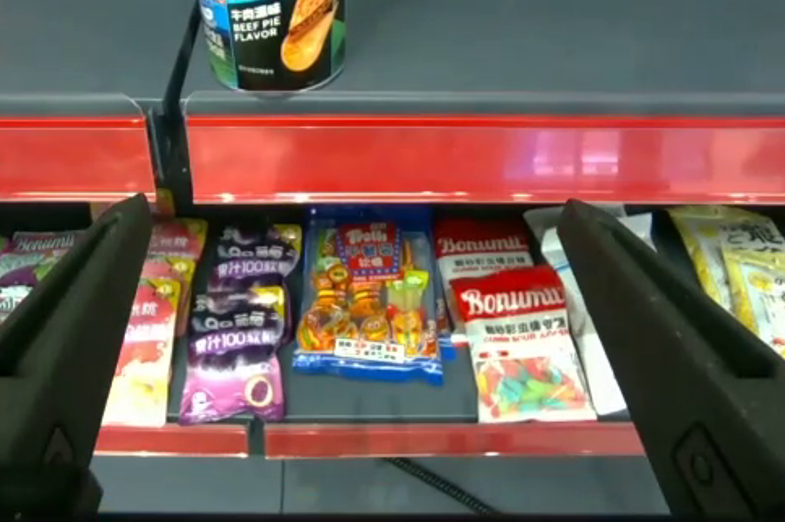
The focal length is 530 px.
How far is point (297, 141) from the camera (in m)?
0.23
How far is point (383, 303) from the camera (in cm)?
60.8
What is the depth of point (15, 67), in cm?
25.7
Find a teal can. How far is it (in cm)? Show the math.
Position in the image: (271, 12)
Endpoints: (201, 14), (343, 14)
Span in pixels = 343 − 201 = 142 px
Actual span ≈ 5.9 cm
Depth = focal length × actual span / span in pixels = 530 × 5.9 / 142 = 22.0 cm
